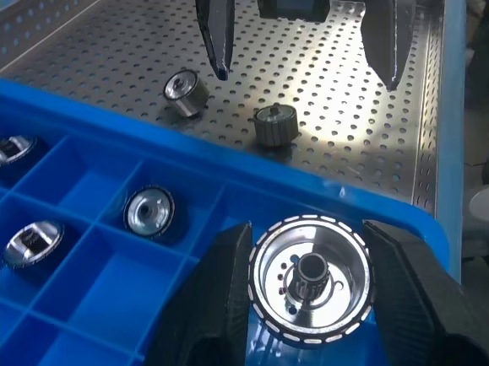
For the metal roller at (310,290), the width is 0.036m.
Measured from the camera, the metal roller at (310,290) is 0.094m away.
